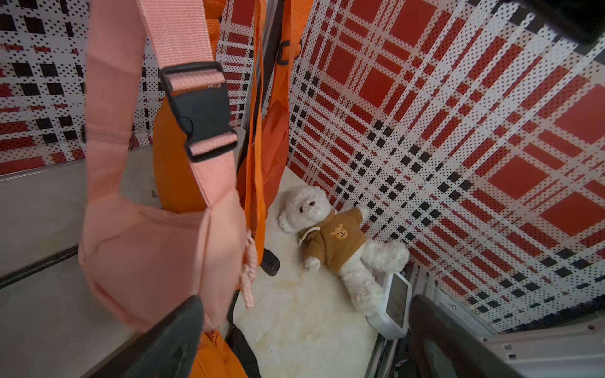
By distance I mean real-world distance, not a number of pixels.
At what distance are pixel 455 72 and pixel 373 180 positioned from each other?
0.984 feet

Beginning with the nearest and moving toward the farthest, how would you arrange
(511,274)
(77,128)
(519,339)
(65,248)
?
(519,339)
(65,248)
(77,128)
(511,274)

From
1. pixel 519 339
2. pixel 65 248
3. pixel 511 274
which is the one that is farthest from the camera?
pixel 511 274

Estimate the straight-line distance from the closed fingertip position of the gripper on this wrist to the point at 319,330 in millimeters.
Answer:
386

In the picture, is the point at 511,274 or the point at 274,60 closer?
the point at 274,60

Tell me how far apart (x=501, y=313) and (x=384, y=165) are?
18.76 inches

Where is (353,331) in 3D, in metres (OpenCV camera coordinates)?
(0.098, 0.280, 0.440)

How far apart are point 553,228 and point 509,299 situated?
20.6 centimetres

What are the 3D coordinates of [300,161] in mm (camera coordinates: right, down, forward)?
(-18, -86, 764)

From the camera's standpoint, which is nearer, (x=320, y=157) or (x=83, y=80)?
(x=83, y=80)

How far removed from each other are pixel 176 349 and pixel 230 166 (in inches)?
5.26

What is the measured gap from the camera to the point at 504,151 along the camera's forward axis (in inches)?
17.61

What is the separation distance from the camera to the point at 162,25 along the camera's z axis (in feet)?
0.439

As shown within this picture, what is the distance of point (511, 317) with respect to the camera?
54.8 cm

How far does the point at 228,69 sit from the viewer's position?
0.640 m

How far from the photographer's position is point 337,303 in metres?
0.467

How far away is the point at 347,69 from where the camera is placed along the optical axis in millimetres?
567

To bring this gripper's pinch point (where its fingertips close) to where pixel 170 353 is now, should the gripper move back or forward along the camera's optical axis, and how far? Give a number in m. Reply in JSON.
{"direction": "back", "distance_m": 0.019}

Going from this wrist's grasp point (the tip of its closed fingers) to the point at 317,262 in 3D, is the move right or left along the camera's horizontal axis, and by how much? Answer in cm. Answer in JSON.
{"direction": "right", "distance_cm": 2.6}

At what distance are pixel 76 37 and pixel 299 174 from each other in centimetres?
59.9

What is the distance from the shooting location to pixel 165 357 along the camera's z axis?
0.241ft

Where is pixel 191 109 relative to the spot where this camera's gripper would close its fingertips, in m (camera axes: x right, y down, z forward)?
(-0.080, -0.101, 0.054)

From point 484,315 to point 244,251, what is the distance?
0.715 m

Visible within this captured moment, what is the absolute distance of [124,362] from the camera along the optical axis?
0.199ft

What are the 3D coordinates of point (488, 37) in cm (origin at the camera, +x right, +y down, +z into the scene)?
(34.9, -26.8, 40.4)

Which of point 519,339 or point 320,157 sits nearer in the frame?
point 519,339

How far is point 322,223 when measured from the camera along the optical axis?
507mm
